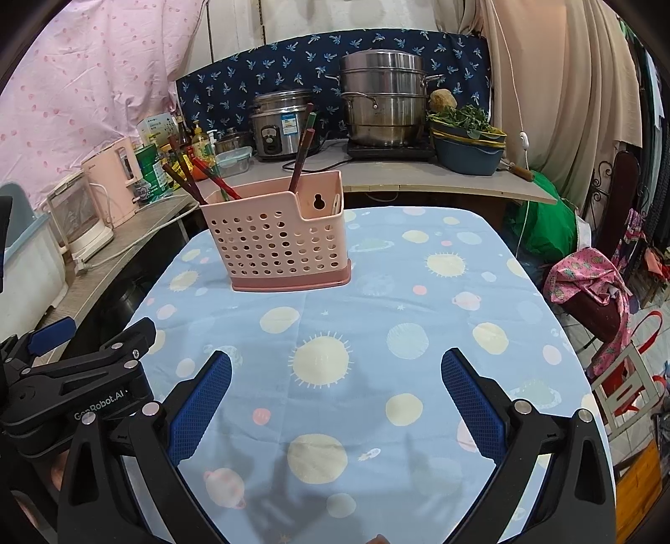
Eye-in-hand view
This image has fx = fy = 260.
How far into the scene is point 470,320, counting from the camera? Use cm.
28.5cm
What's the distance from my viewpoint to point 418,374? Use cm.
24.4cm
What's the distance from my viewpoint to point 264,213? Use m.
0.294m
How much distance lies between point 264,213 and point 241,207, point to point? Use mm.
29mm
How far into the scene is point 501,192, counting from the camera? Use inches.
21.5in
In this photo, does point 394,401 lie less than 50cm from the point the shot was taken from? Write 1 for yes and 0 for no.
1
